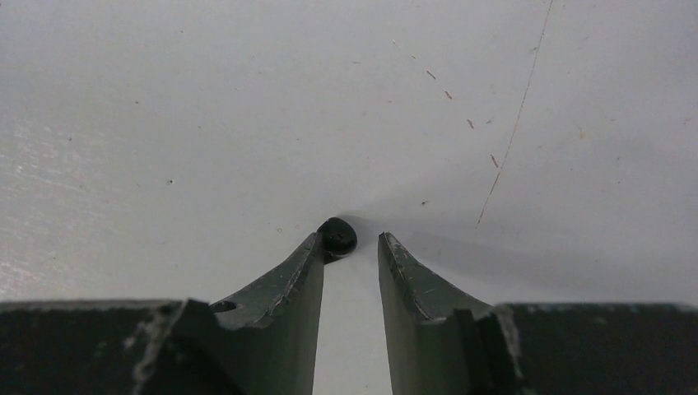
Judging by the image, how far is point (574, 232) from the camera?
158 millimetres

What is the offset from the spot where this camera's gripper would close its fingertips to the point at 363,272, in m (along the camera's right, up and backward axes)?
(0.006, -0.017, -0.015)

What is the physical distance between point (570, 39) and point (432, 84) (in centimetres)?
5.8

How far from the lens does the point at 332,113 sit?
151 millimetres

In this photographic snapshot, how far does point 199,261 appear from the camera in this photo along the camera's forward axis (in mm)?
167

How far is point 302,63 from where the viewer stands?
5.82 inches

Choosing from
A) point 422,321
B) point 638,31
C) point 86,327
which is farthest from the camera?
point 638,31

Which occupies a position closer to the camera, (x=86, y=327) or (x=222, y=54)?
(x=86, y=327)

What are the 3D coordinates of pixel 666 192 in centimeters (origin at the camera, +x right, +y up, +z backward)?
(13.7, 0.3, -15.3)

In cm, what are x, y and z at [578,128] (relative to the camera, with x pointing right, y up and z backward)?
(9.6, 3.0, -14.9)

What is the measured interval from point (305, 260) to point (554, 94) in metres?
0.123

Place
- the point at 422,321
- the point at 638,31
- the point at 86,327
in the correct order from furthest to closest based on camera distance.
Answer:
the point at 638,31 > the point at 422,321 > the point at 86,327

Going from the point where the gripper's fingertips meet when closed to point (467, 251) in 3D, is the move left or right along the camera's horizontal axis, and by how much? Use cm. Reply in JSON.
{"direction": "right", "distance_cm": 5.3}

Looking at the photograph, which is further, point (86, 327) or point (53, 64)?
point (53, 64)

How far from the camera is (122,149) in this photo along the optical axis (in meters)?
0.158

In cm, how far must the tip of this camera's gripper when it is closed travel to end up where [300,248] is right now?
3.4

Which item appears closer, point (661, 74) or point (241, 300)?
point (241, 300)

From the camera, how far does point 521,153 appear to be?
0.152m

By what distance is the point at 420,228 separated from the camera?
0.160 m

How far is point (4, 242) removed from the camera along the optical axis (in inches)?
6.64

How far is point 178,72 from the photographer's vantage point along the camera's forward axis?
0.494 feet

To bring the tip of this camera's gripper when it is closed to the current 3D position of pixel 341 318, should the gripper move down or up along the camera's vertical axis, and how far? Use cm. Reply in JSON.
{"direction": "down", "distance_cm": 4.0}

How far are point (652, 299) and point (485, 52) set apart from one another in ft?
0.451

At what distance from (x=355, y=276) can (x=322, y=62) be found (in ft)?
0.314

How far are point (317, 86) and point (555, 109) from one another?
101 millimetres

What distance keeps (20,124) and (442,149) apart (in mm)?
188

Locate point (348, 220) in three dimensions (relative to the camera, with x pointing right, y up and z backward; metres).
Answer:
(-0.002, -0.009, -0.160)
